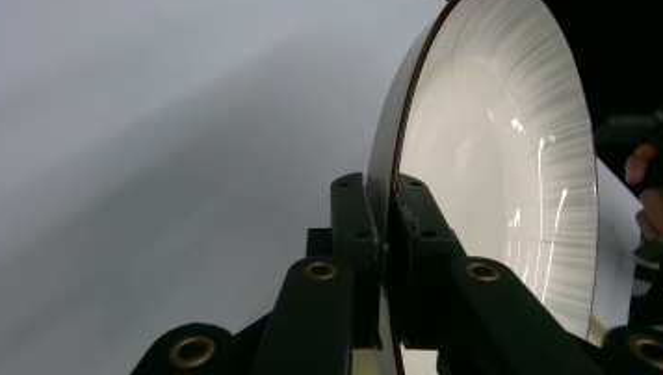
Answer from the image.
* **extra camera distance point 270,218 compared to point 52,210:** 49 millimeters
* **nearest pick (point 69,28, point 463,323):** point 463,323
* **sensor-to-point 359,6 distance:** 367 millimeters
